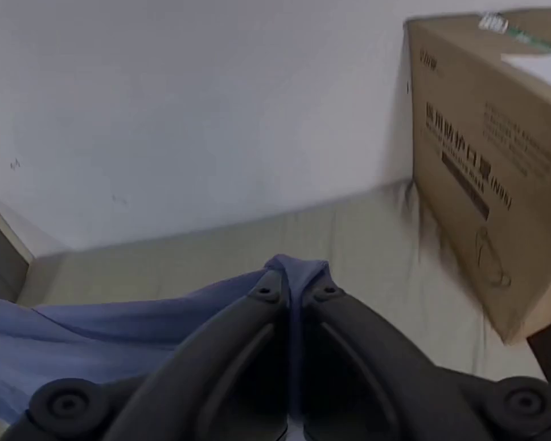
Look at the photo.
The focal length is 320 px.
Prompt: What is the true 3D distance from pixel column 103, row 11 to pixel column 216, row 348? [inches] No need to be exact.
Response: 32in

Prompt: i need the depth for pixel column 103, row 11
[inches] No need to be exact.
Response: 23in

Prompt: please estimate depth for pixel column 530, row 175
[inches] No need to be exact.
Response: 15in

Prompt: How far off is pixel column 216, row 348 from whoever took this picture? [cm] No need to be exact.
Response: 8cm

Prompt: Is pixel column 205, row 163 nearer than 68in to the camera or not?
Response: yes

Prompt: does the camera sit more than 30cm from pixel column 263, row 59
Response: yes

